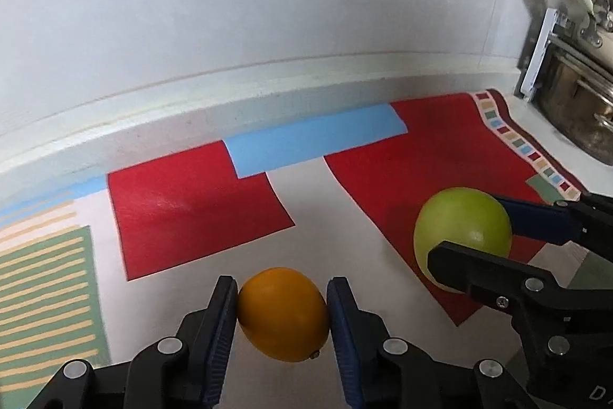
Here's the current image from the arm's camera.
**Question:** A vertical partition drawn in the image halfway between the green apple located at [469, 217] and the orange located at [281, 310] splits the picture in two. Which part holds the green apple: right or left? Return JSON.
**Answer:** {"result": "right"}

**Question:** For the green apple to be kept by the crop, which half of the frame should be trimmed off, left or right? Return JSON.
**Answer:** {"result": "left"}

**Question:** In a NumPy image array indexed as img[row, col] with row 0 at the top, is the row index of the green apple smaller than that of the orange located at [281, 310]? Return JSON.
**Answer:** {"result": "yes"}

